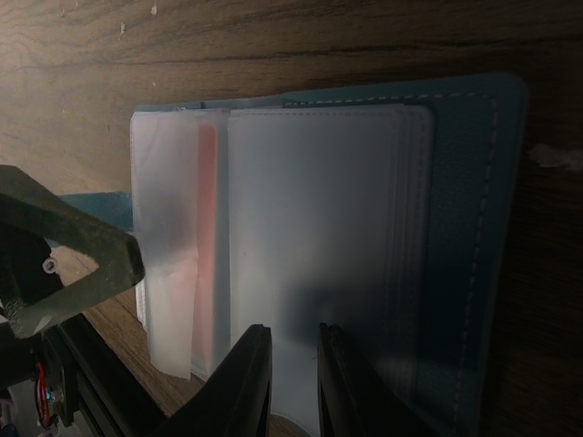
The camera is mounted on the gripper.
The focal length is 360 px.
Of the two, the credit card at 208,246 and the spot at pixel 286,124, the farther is the credit card at 208,246.
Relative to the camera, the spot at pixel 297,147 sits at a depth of 9.1 centimeters.
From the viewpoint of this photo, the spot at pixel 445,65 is 7.4 centimeters away.
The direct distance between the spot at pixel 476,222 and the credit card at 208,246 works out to 8.7 centimeters.
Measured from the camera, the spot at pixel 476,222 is 6.6 centimeters away.
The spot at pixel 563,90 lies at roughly 6.1 centimeters from the camera.
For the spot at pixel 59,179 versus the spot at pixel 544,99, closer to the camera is the spot at pixel 544,99.
